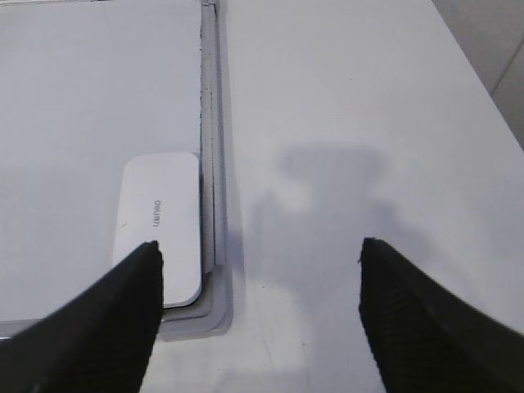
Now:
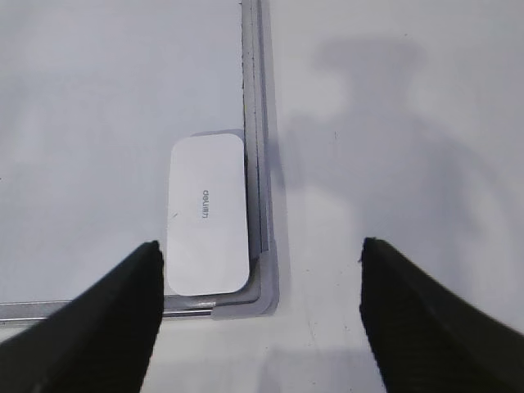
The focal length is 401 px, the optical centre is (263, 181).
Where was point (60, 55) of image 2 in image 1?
[18, 87]
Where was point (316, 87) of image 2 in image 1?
[271, 119]
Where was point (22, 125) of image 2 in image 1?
out of view
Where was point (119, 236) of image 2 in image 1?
[60, 255]
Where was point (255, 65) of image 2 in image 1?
[213, 99]
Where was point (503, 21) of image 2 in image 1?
[434, 70]
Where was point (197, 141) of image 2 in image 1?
[152, 158]
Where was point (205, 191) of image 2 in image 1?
[158, 202]
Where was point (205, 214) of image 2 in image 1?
[156, 222]
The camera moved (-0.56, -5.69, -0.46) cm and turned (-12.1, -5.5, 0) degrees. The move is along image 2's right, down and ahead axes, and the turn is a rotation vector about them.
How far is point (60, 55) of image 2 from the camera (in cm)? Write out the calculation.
Same point in image 1: (18, 87)
Lens distortion: small
With the camera's turn undone = (18, 87) rotated by (12.1, 5.5, 0) degrees = (53, -1)
Parallax in y = -1 - 55 = -56 px
Pixels from centre = -1 - 181 = -182 px
Depth = (focal length * move down - pixels from centre * move ahead) / parallax = (401 * (-5.69) - (-182) * (-0.46)) / (-56) = (-2281.69 - 83.72) / (-56) = -2365.41 / (-56) = 42.2 cm
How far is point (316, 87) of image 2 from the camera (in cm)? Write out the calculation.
Same point in image 1: (271, 119)
Lens distortion: small
With the camera's turn undone = (271, 119) rotated by (12.1, 5.5, 0) degrees = (311, 27)
Parallax in y = 27 - 87 = -60 px
Pixels from centre = 27 - 181 = -154 px
Depth = (focal length * move down - pixels from centre * move ahead) / parallax = (401 * (-5.69) - (-154) * (-0.46)) / (-60) = (-2281.69 - 70.84) / (-60) = -2352.53 / (-60) = 39.2 cm
